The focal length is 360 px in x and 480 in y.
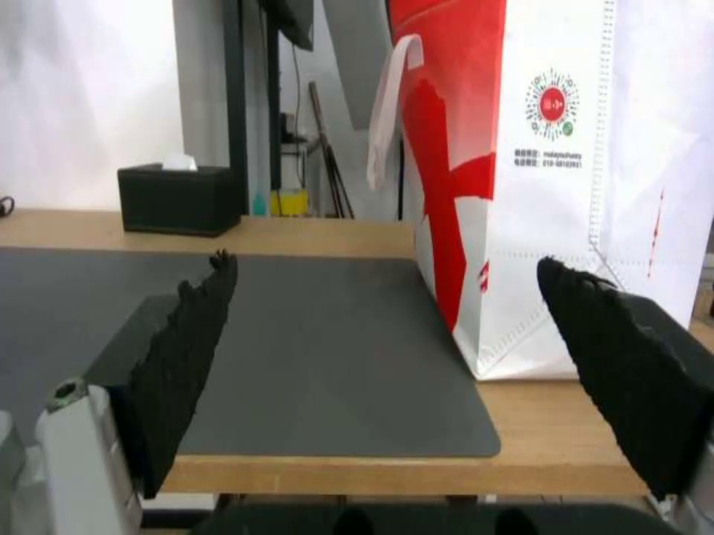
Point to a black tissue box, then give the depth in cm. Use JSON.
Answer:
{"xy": [178, 197], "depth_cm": 69.9}

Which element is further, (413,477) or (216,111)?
(216,111)

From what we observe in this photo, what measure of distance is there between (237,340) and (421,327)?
0.710ft

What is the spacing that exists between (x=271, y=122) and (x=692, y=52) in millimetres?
1239

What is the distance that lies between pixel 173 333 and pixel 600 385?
4.42 inches

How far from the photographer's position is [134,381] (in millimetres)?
73

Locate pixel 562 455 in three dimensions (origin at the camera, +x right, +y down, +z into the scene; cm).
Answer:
(16.7, 11.7, 29.7)

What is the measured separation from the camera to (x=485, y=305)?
0.342 metres

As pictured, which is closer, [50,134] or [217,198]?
[217,198]

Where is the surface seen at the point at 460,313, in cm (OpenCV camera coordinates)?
(10.2, 3.6, 36.7)

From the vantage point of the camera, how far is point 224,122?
107.4 cm

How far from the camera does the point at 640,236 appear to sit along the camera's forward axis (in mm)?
325

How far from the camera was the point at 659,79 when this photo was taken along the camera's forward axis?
307 millimetres

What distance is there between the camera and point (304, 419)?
1.032ft

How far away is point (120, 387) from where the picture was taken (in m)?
0.071

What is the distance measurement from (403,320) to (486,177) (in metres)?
0.183

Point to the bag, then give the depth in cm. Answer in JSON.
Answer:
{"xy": [550, 164], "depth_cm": 31.8}

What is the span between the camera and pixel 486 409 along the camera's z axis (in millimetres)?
331

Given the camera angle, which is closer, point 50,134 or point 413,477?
point 413,477
